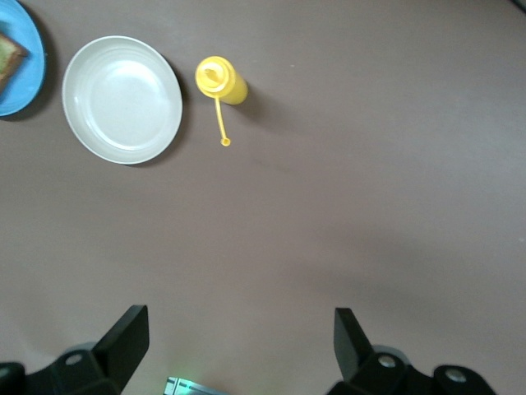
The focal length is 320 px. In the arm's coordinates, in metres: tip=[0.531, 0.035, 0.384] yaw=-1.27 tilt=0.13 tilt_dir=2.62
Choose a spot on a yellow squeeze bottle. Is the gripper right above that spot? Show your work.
Yellow squeeze bottle: at (220, 79)
Where the gripper would land: (277, 188)
Offset right in the image ≈ -0.060 m
Offset up in the image ≈ 0.155 m
Image right, in the arm's axes = (cos(yaw), sin(yaw)) = (cos(-1.27), sin(-1.27)) = (0.296, -0.955)
Image up, in the arm's axes = (-sin(yaw), cos(yaw)) = (0.955, 0.296)
Move = offset right × image right + offset up × image up = -0.060 × (0.296, -0.955) + 0.155 × (0.955, 0.296) = (0.130, 0.103) m
Target = tip + move = (0.531, 0.035) + (0.130, 0.103) = (0.661, 0.138) m
Distance to move = √(0.130² + 0.103²) = 0.166 m
Lined up (within 0.02 m)? 0.166 ≥ 0.02, so no
